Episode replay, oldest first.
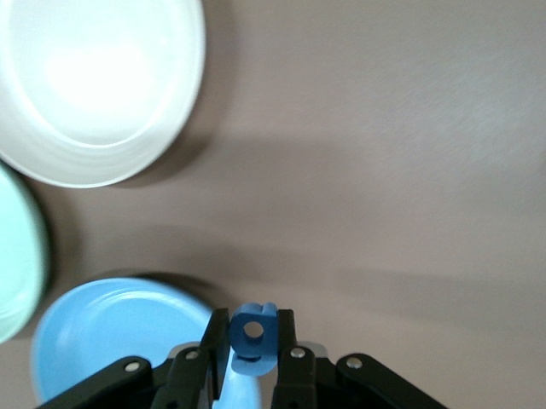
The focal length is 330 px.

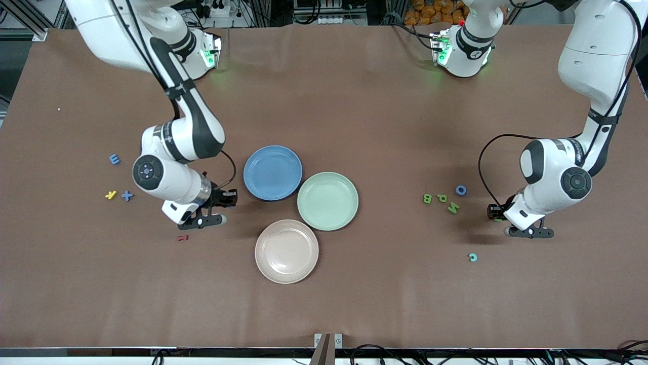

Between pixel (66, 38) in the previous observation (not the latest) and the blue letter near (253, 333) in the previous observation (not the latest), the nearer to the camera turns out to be the blue letter near (253, 333) in the previous observation (not the latest).
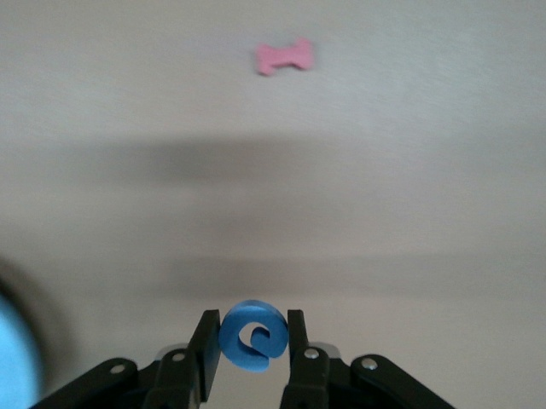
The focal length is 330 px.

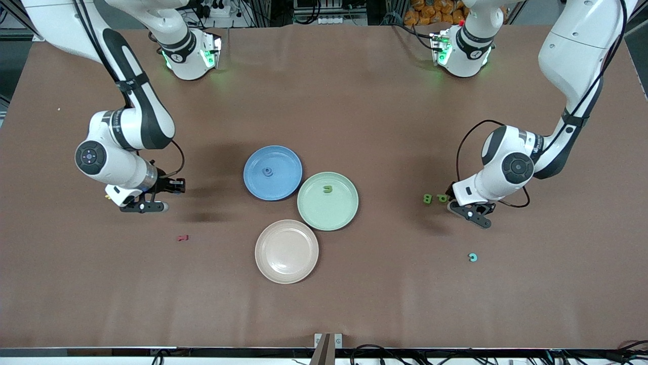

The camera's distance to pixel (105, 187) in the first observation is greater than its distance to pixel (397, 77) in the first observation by 5.3 cm.
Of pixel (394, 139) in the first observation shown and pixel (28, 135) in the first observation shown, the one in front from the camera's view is pixel (394, 139) in the first observation shown.
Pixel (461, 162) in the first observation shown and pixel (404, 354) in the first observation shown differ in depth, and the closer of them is pixel (461, 162) in the first observation shown.
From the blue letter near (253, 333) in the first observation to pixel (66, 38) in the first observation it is 24.6 cm.
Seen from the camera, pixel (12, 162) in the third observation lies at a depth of 22.2 cm.
